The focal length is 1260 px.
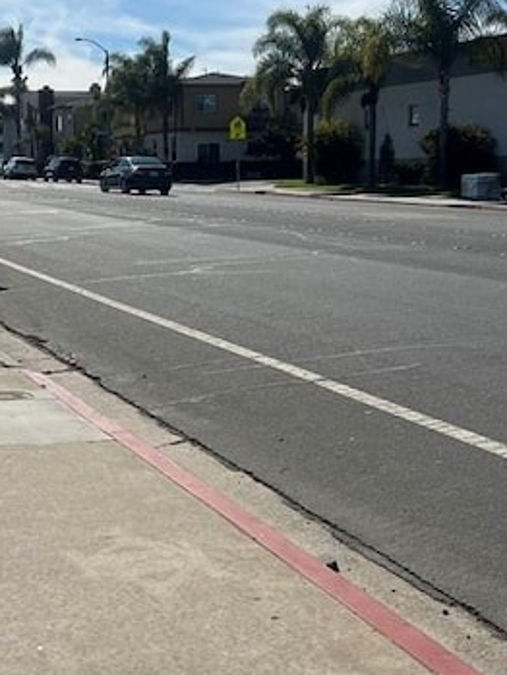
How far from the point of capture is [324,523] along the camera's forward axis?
630 centimetres

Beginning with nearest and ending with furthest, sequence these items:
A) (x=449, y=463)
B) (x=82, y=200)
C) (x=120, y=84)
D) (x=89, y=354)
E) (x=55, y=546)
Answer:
(x=55, y=546) → (x=449, y=463) → (x=89, y=354) → (x=82, y=200) → (x=120, y=84)

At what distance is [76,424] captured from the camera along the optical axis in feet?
26.7

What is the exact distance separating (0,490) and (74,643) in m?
2.04

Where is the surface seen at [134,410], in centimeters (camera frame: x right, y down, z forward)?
(-85, 52, 895)

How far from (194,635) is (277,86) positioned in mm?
55445

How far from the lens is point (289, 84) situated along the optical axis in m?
58.8

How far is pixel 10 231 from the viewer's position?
27480mm

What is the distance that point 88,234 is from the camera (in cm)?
2590

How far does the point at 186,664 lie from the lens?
172 inches

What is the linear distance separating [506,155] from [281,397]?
42.8 metres

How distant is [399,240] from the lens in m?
23.2

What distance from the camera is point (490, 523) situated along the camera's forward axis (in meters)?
6.20

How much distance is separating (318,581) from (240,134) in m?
55.3

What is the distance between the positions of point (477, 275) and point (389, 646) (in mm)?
12510

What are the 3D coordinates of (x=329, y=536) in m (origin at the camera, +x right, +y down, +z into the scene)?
(0.36, 0.95, 6.09)

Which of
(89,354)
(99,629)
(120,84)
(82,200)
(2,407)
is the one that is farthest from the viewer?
(120,84)

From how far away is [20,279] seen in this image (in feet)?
58.0

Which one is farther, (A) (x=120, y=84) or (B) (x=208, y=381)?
(A) (x=120, y=84)

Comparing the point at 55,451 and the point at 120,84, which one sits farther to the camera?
the point at 120,84

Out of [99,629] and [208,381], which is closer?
[99,629]

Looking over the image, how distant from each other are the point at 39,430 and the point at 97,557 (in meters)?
2.61

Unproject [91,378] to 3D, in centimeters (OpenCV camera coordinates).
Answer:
(-133, 33, 1030)
